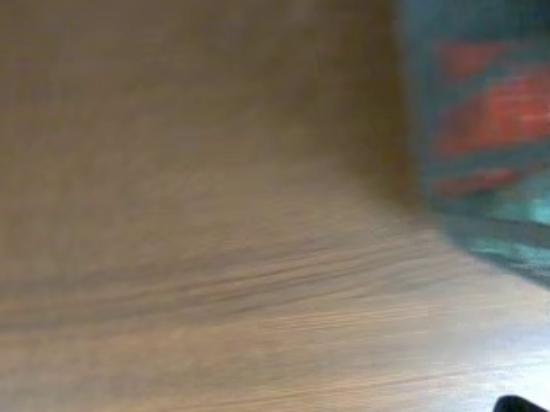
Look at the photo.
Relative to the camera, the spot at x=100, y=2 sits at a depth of 387 millimeters.
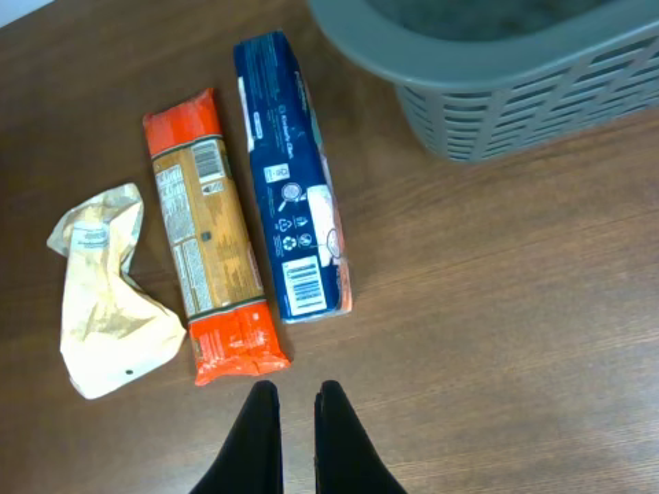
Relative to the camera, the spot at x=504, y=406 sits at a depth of 397 millimeters.
